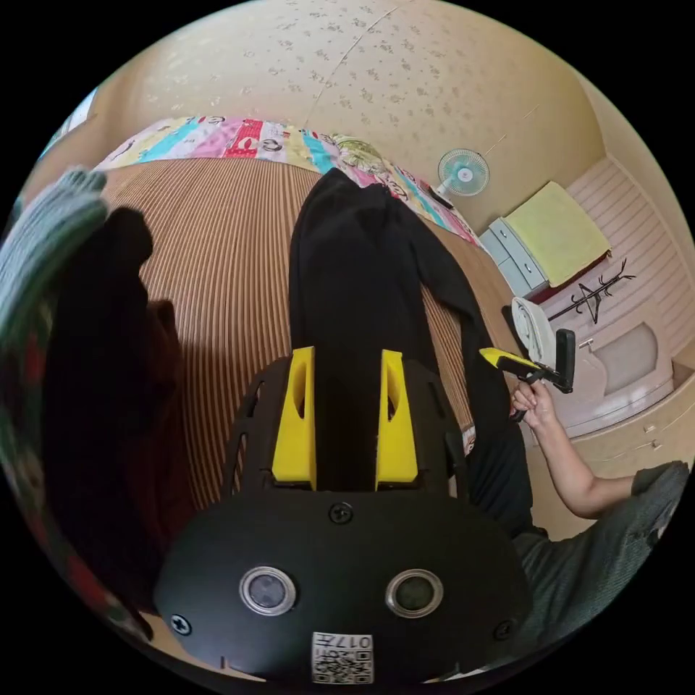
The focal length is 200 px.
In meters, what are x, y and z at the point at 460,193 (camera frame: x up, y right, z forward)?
(1.310, 0.890, 1.209)

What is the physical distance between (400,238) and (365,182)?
1.601 ft

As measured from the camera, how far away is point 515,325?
79.0 cm

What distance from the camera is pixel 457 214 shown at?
4.367 ft

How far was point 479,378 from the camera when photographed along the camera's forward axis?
457mm

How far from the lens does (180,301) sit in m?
0.233

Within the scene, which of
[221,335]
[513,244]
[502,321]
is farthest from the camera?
[513,244]

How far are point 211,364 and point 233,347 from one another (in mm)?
39

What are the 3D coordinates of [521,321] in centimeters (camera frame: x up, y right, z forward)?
(16.2, 82.2, 77.6)

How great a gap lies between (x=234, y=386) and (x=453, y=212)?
1.881 m

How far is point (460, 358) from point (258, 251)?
527mm

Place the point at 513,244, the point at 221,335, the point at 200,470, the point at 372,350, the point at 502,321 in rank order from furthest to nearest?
the point at 513,244 > the point at 502,321 > the point at 372,350 > the point at 221,335 > the point at 200,470

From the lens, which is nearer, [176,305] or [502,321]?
[176,305]

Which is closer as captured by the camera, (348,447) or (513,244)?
(348,447)

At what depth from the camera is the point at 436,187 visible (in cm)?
142.4

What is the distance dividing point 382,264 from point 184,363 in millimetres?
435

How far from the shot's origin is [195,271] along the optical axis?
25.7 centimetres

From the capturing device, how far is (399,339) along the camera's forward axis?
37.9cm

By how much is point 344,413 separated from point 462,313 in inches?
19.01

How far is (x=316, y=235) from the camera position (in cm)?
38.0

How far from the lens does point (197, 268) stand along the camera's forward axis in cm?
26.0

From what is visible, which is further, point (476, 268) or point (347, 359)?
point (476, 268)

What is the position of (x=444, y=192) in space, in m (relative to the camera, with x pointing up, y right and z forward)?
(1.361, 0.780, 1.293)
